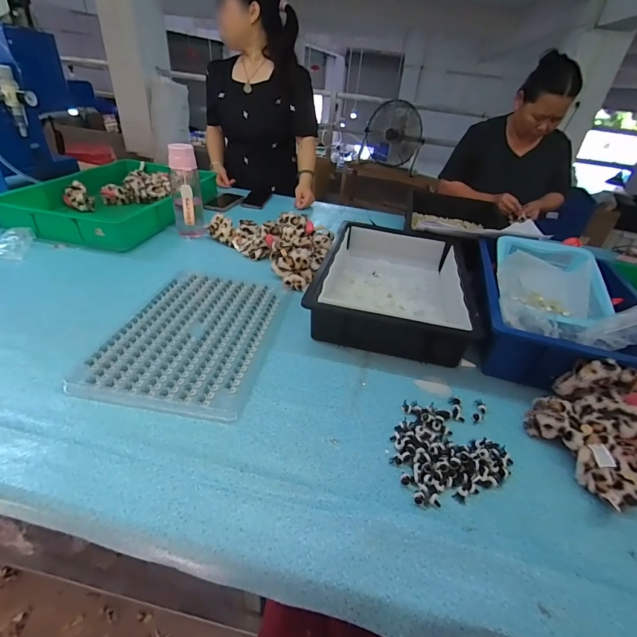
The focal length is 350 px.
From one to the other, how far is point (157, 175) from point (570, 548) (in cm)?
138.8

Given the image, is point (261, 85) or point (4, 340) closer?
point (4, 340)

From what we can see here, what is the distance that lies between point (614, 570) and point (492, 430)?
0.620ft

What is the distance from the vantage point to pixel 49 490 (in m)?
0.40

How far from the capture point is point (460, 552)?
37.5cm

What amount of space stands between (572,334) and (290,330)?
0.51 metres

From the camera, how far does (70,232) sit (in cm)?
88.3

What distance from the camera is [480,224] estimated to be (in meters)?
1.24

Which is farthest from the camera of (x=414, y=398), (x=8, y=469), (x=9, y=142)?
(x=9, y=142)

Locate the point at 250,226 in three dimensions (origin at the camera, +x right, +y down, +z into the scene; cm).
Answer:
(-18.3, -25.2, 97.2)

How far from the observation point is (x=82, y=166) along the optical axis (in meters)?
1.24

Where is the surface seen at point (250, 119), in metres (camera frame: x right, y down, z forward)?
(-0.246, -0.729, 1.298)

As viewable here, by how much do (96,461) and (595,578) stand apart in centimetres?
58.2

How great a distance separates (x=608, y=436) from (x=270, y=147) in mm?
1329

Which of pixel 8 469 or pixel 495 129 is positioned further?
pixel 495 129

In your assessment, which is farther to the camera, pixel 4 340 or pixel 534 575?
pixel 4 340

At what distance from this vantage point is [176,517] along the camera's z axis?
39.1cm

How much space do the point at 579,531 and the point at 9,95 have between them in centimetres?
150.4

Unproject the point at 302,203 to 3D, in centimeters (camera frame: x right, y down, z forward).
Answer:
(-5.5, -41.0, 126.1)

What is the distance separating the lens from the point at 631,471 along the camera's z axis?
44.4 cm

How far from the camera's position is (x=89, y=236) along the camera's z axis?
34.55 inches

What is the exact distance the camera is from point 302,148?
1.32 meters

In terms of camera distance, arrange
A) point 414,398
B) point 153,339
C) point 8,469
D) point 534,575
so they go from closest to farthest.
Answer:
1. point 534,575
2. point 8,469
3. point 414,398
4. point 153,339
